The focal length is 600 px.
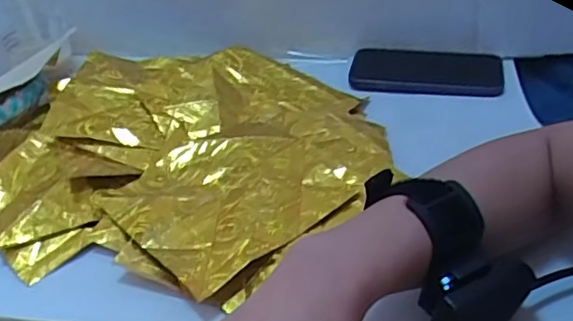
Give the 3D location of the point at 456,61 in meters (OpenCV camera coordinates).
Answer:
(0.172, -0.100, 0.602)

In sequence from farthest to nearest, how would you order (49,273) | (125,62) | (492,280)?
(125,62) → (49,273) → (492,280)

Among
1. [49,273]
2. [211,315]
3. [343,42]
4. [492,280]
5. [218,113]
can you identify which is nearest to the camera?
[492,280]

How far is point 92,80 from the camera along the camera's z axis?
0.553 m

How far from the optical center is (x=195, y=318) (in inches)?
14.88

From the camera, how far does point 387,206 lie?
326mm

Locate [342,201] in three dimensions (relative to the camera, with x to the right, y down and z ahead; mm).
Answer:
(40, 29, 426)

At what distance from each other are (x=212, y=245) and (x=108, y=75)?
0.241m

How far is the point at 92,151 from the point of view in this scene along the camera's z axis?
497mm

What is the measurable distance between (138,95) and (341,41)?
0.326m

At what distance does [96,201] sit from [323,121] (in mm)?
197

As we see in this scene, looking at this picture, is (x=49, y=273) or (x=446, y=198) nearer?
(x=446, y=198)

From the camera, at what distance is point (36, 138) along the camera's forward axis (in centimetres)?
50.2

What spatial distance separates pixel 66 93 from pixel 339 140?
253mm

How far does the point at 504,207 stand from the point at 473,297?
6.7 cm

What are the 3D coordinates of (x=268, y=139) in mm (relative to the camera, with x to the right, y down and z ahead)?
(-15, -17, 472)

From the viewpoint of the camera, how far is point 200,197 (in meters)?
0.440

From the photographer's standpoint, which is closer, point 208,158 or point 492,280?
point 492,280

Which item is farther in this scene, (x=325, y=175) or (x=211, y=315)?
(x=325, y=175)

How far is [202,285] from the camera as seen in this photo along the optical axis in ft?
1.221

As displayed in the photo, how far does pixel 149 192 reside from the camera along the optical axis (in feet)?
1.471

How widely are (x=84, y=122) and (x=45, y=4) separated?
0.325 m

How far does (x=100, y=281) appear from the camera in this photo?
0.410 meters
